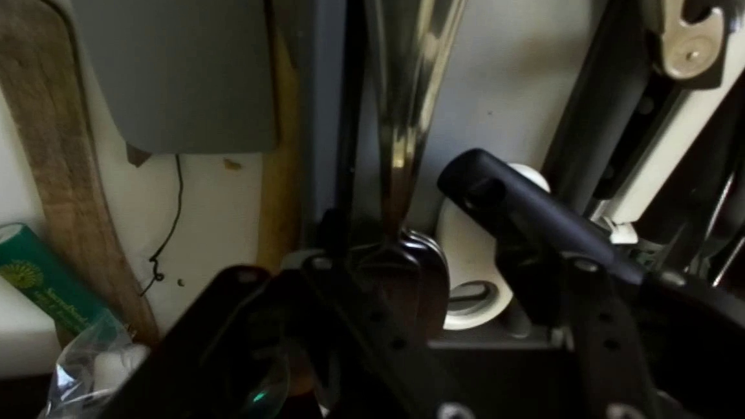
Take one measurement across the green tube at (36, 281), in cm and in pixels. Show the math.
Physical size ≈ 2.1 cm
Edge pixels: (25, 295), (57, 257)
Apparent size = √((57 - 25)² + (295 - 257)²) = 50 px
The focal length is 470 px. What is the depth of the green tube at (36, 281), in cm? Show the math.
Distance = focal length × physical size / apparent size = 470 × 2.1 / 50 = 19.7 cm
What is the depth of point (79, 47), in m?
0.151
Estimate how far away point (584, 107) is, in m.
0.179
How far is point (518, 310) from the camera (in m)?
0.238
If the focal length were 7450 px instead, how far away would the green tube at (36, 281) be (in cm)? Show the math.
Distance = focal length × physical size / apparent size = 7450 × 2.1 / 50 = 312.9 cm
